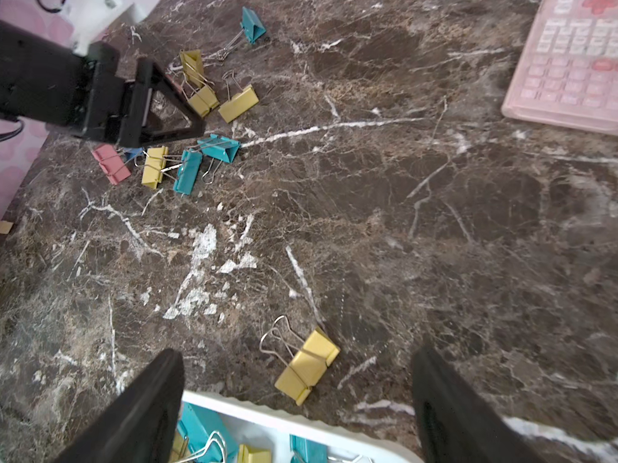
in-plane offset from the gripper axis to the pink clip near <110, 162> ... Left 254 mm and down 69 mm.
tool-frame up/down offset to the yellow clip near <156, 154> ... Down 55 mm.
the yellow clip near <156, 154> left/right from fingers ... Left 184 mm.
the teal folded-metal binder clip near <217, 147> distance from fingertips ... 306 mm.
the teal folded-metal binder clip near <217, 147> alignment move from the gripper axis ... Left 92 mm and down 33 mm.
